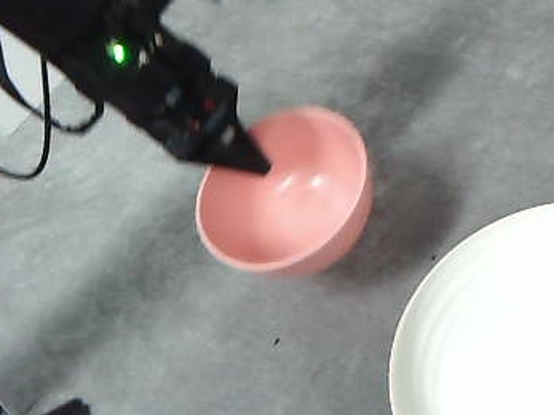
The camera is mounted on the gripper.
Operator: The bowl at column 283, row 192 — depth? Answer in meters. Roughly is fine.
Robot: Approx. 0.53 m
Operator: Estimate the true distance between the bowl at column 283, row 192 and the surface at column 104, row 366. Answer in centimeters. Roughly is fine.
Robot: Approx. 19 cm
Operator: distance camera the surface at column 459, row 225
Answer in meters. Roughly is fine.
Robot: Approx. 0.48 m
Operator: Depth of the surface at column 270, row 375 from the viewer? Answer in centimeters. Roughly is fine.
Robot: Approx. 48 cm
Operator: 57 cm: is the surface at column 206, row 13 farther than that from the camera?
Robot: Yes
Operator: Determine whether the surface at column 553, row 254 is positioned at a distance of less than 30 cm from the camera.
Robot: No
